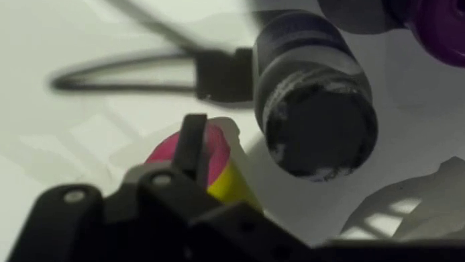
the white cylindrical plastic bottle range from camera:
16.6 cm.
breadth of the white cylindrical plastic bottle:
4.4 cm.
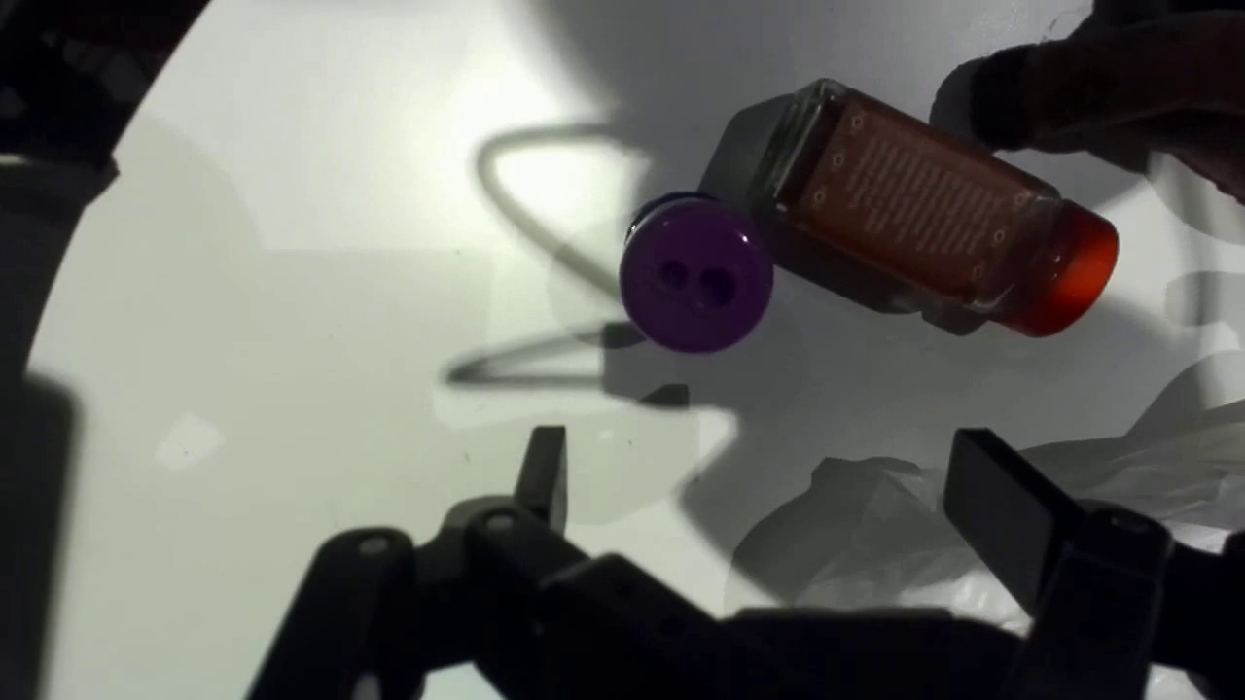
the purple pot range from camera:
20.5 cm.
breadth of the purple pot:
4.5 cm.
